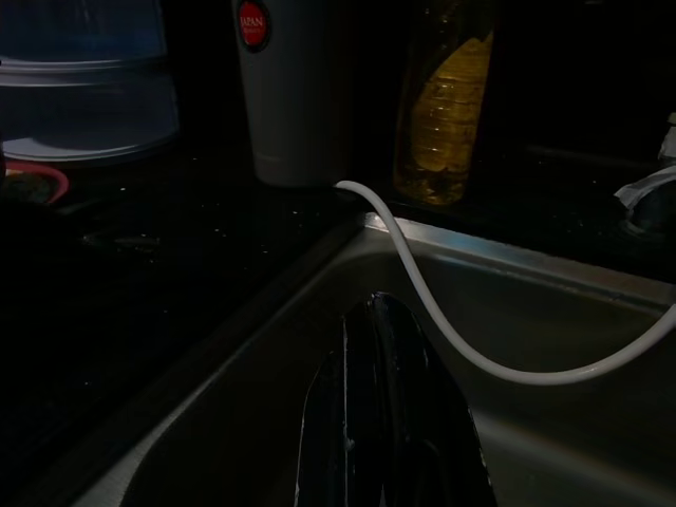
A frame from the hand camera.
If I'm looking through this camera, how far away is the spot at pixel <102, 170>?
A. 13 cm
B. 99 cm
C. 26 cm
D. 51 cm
D
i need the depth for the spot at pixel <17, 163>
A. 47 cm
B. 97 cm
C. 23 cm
A
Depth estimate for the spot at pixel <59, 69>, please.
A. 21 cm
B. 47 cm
B
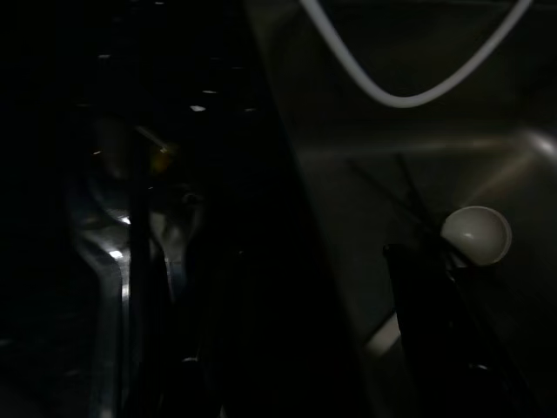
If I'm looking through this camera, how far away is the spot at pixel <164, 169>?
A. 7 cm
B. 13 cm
B
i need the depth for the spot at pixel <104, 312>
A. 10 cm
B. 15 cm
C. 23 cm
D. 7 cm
A
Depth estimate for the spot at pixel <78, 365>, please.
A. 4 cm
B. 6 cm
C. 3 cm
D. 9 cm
D
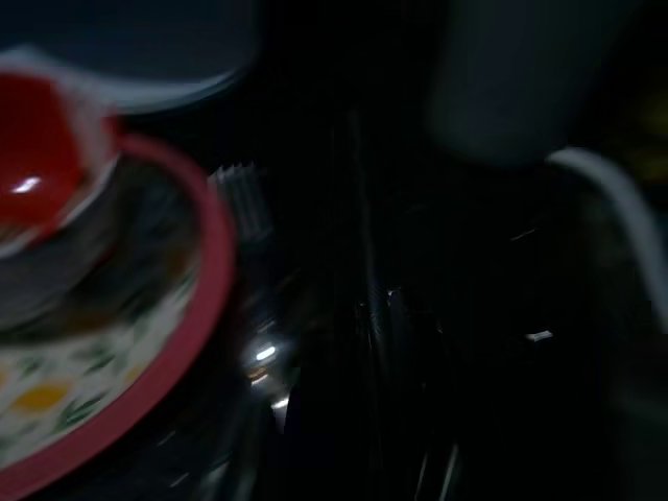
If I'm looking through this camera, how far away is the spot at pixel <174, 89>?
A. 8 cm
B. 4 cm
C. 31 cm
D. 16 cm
C
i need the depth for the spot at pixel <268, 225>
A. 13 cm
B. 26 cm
B
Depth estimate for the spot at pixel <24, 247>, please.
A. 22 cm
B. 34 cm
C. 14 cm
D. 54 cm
C
